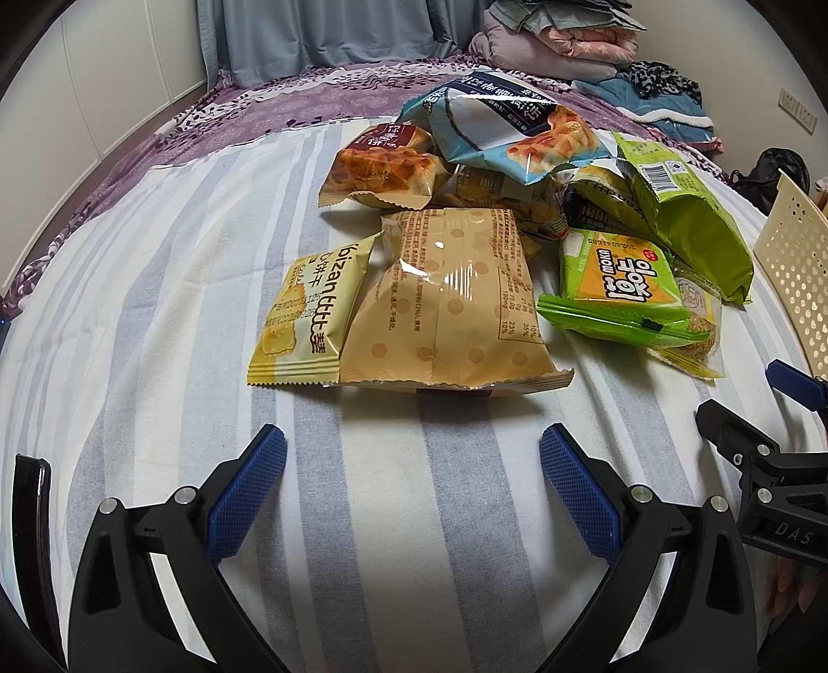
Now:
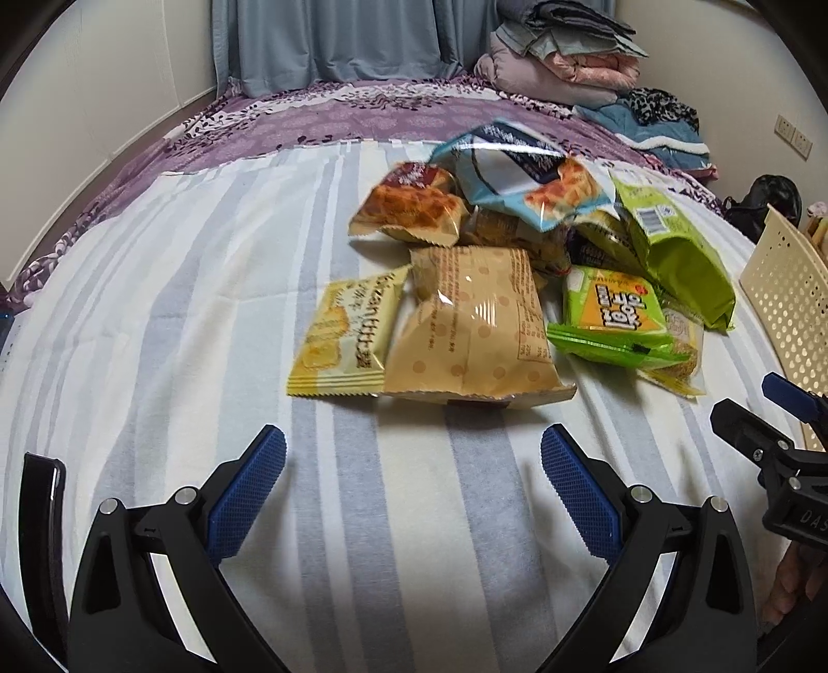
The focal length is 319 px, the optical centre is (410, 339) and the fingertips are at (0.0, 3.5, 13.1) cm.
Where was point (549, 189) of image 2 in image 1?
[537, 140]
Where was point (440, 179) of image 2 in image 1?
[416, 139]
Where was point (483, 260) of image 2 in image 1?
[458, 222]
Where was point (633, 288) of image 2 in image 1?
[640, 253]
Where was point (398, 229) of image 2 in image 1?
[366, 194]
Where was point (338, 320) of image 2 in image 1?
[296, 299]
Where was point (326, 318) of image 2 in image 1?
[285, 298]
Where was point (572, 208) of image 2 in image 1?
[564, 159]
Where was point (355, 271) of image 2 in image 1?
[325, 244]
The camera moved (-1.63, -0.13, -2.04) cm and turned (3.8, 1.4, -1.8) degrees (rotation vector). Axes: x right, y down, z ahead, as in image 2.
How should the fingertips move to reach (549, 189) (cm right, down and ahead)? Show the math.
Same point in image 1: (537, 140)
Lens distortion: too large to triangulate
Estimated depth: about 14.6 cm
Right of the camera: about 7.5 cm
Down from the camera: about -8.0 cm
From the fingertips = (right, down, depth) - fingertips = (7.5, -8.0, 14.6) - (0.0, 3.5, 13.1) = (7.5, -11.5, 1.5) cm
Between the fingers? no
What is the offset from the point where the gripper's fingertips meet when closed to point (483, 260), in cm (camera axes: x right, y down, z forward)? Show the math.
Same point in image 1: (458, 222)
Lens distortion: small
Without the rotation = (458, 222) rotated by (-3.8, -1.4, 1.8) degrees = (452, 247)
Parallax in x = 452 - 483 = -31 px
Pixels from centre = 452 - 410 = 42 px
Depth = (focal length * move right - pixels from centre * move ahead) / parallax = (319 * (-1.63) - 42 * (-2.04)) / (-31) = (-519.97 - (-85.68)) / (-31) = -434.29 / (-31) = 14.0 cm
Right of the camera: about 3.3 cm
Down from the camera: about -3.6 cm
From the fingertips = (right, down, depth) - fingertips = (3.3, -3.6, 14.0) - (0.0, 3.5, 13.1) = (3.3, -7.1, 0.9) cm
Between the fingers? no
